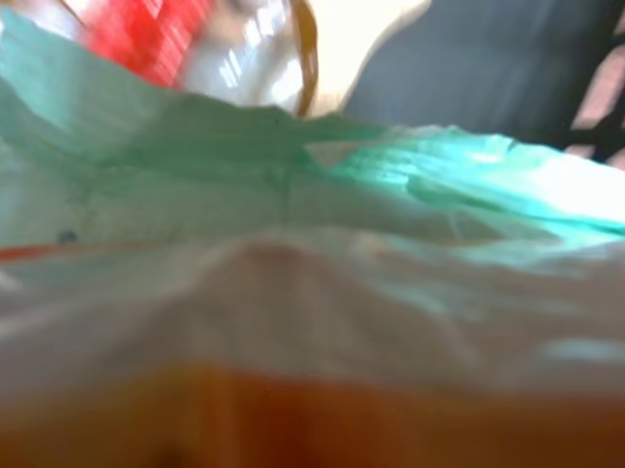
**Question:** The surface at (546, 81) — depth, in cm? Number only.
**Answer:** 16.3

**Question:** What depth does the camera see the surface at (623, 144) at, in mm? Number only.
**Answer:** 129

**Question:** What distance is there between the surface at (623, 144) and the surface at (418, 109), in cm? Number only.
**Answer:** 6.9

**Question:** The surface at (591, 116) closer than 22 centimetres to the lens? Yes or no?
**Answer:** yes

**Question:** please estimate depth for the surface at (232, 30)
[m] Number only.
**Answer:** 0.135

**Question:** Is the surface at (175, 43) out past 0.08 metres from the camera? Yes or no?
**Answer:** yes

